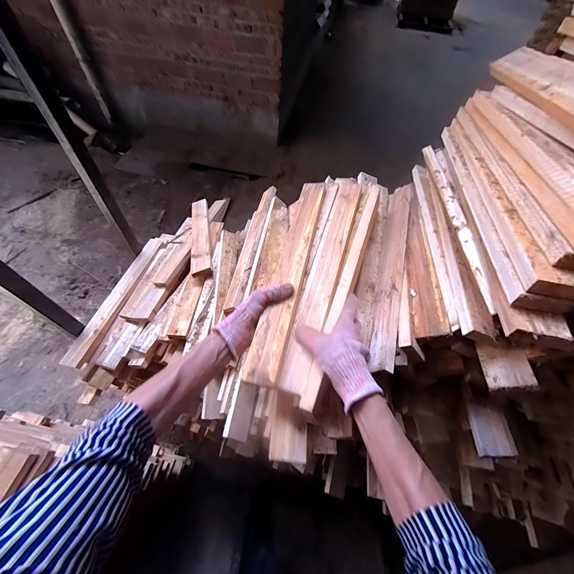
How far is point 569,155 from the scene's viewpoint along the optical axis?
0.328 meters

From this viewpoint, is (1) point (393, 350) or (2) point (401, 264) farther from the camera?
(2) point (401, 264)

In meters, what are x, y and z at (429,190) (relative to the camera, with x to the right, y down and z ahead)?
(0.334, -0.227, 0.628)

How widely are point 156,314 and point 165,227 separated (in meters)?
1.321

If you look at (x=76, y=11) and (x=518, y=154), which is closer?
(x=518, y=154)

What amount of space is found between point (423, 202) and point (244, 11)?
82.91 inches

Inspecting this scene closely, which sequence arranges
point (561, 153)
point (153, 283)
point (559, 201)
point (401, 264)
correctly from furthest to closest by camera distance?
point (153, 283)
point (401, 264)
point (561, 153)
point (559, 201)

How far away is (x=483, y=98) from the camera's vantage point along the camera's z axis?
49.9 centimetres

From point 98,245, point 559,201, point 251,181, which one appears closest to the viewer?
point 559,201

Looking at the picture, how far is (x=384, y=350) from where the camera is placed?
0.414 meters

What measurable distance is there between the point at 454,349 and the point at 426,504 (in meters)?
0.232

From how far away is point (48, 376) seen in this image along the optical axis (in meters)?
1.349

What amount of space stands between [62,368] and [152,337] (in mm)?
1022

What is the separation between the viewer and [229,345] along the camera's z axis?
0.423 metres

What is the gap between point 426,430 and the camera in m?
0.536

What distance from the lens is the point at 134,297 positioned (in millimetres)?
879

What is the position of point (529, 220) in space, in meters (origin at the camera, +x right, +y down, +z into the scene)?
(0.289, -0.080, 0.320)

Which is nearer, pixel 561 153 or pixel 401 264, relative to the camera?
pixel 561 153

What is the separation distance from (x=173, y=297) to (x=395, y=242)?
666mm

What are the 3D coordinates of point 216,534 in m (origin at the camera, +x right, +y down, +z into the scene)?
(-0.284, 1.002, 1.080)

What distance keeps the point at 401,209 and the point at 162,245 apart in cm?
83.8

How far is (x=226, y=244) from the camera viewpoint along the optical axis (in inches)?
33.41

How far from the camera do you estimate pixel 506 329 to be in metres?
0.291
